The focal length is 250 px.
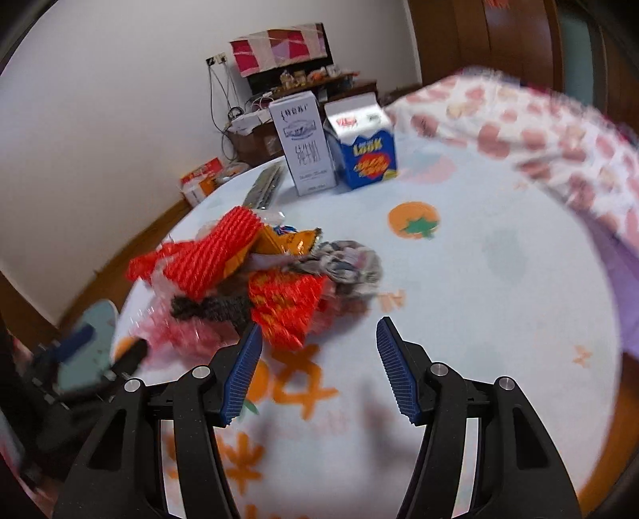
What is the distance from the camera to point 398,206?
26.3 centimetres

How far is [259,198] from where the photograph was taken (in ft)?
1.06

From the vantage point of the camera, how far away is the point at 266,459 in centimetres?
12.7

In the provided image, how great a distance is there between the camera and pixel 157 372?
188 millimetres

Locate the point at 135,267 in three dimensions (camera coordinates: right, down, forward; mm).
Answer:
(-192, 5, 211)

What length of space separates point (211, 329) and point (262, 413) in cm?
7.5

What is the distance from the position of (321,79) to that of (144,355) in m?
2.17

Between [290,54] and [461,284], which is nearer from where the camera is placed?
[461,284]

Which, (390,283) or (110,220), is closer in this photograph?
(390,283)

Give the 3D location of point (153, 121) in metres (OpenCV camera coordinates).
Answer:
(-1.219, -1.058, 1.331)

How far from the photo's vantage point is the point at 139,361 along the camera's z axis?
0.437ft

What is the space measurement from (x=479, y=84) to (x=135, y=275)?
1352 millimetres

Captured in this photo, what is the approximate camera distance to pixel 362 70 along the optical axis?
7.440 feet

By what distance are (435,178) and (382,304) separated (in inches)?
7.56

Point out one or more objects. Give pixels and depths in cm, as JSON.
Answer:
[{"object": "shiny red wrapper", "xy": [286, 308], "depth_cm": 14.6}, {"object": "grey crumpled wad", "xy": [348, 264], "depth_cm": 15.6}]

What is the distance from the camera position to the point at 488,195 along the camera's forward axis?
23.2 cm

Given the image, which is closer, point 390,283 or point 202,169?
point 390,283

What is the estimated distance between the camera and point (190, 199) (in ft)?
4.95
